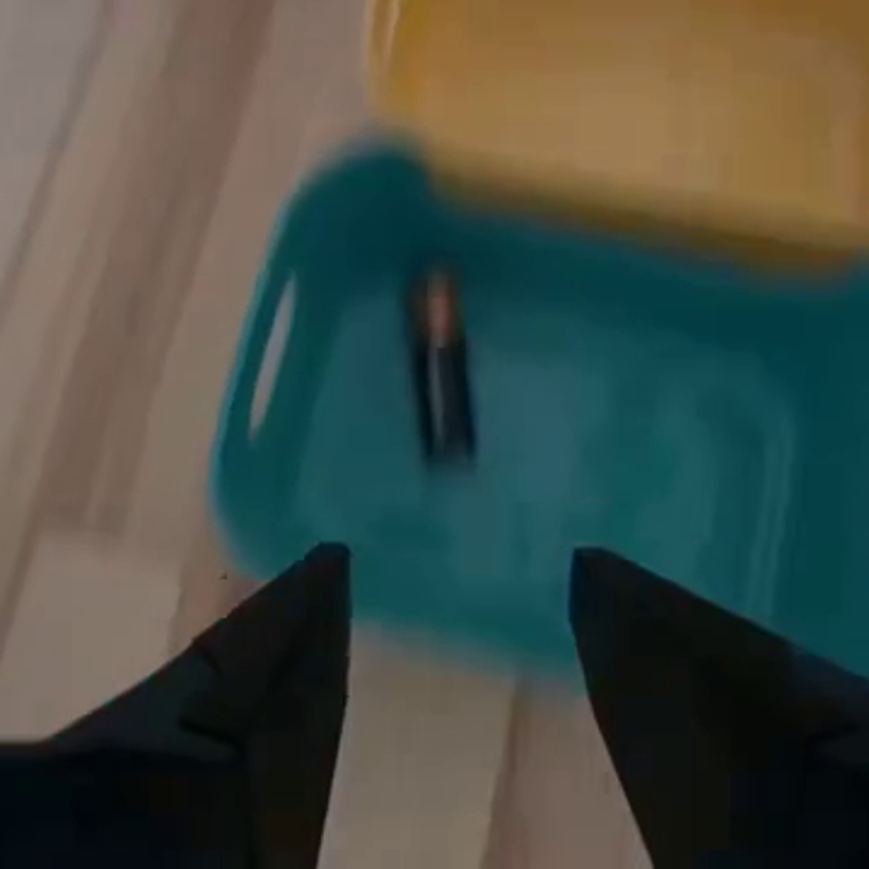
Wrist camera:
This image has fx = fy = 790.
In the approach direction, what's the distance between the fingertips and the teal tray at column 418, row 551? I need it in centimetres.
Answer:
8.9 centimetres.
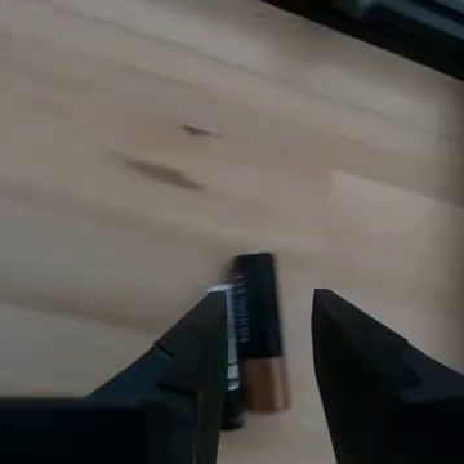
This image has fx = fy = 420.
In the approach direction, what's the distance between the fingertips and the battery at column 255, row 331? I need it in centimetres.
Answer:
1.5 centimetres.
